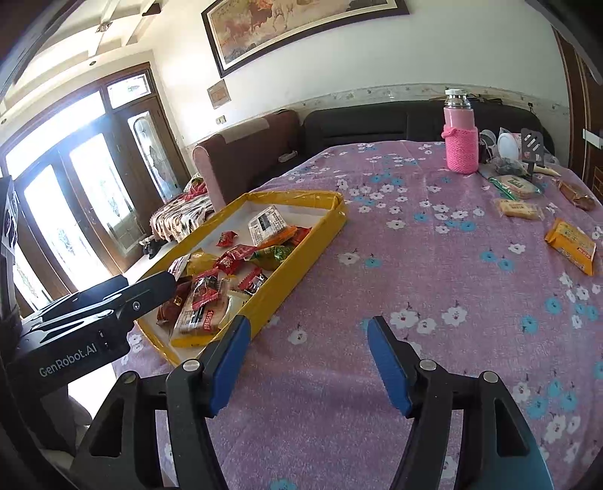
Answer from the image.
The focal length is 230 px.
<question>What depth does the camera see point (259, 270) at?</question>
<answer>It's roughly 11.4 in from the lens.</answer>
<question>Need to know the nearer one: point (236, 120) or point (339, 207).</question>
<answer>That would be point (339, 207).</answer>
<question>need distance point (472, 386) to point (469, 297)</question>
<answer>6.7 in</answer>
<question>How much distance separates the camera from point (469, 297)?</question>
<answer>Looks like 7.6 in.</answer>
<question>Is point (472, 386) more than 1 in from where the picture was taken?</question>
<answer>yep</answer>
